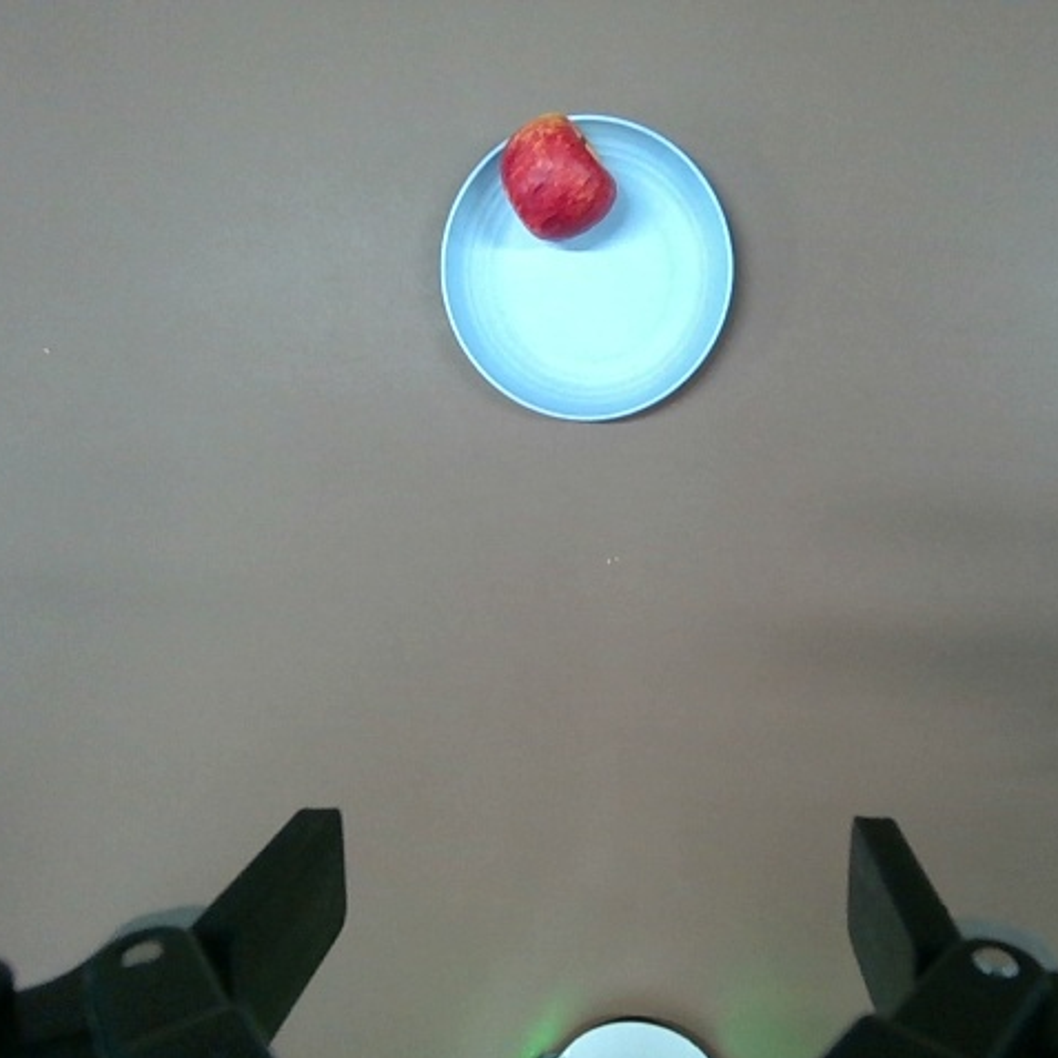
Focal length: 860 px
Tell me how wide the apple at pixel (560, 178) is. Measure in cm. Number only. 6.0
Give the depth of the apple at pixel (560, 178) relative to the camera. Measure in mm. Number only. 523
